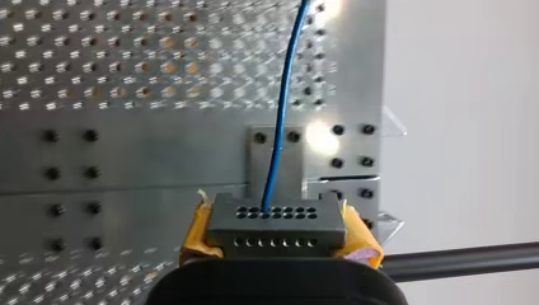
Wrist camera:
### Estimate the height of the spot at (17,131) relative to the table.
Approx. 0 millimeters

